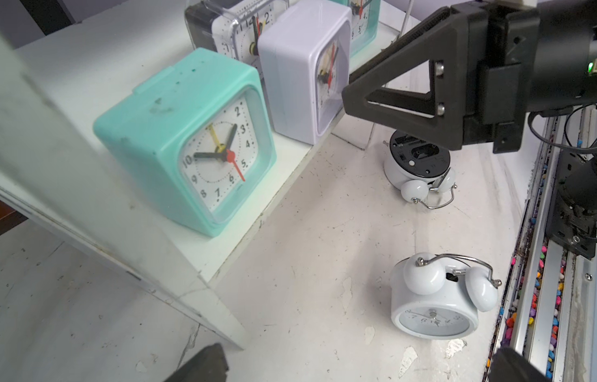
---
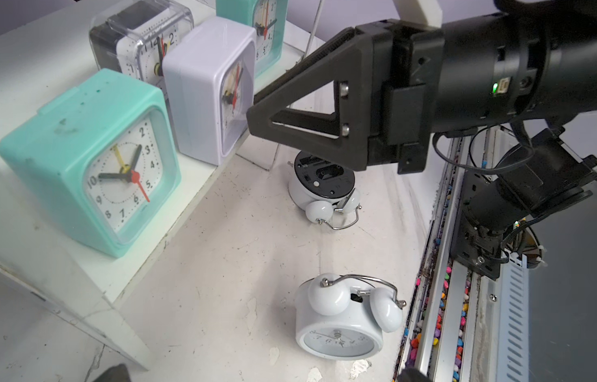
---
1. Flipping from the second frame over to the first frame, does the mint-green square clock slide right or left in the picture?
Right.
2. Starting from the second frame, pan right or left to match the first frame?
Left.
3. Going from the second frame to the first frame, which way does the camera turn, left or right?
Left.
